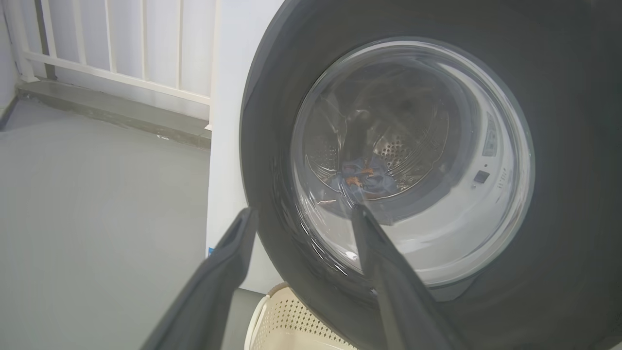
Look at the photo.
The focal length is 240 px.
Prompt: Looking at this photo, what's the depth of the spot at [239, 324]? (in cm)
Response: around 51.7 cm

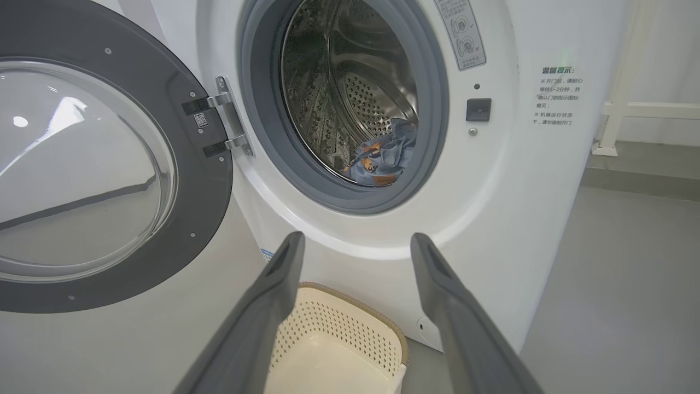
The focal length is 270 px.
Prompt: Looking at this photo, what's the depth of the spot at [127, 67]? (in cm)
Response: around 34.5 cm

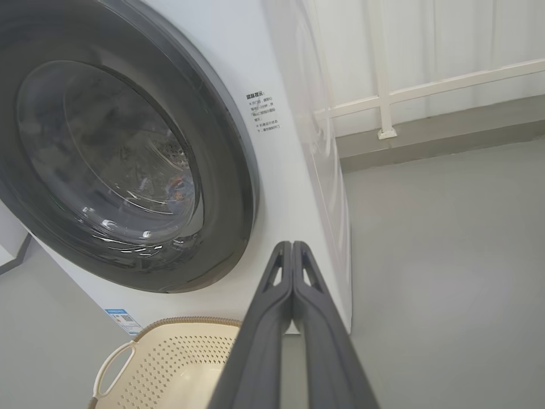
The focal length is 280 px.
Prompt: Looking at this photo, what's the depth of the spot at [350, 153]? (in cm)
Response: around 105.1 cm

